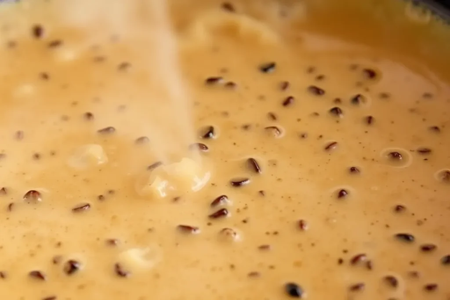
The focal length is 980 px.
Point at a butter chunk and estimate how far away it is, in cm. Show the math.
Pixel: (173, 179)
Opposite edges: (136, 187), (208, 172)
Size in the image = √((208 − 136)² + (187 − 172)²) = 74 px
True size ≈ 2.1 cm
Distance from the camera = focal length × true size / size in the image = 980 × 2.1 / 74 = 27.8 cm
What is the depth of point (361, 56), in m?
0.320
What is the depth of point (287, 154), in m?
0.285
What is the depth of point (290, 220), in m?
0.268
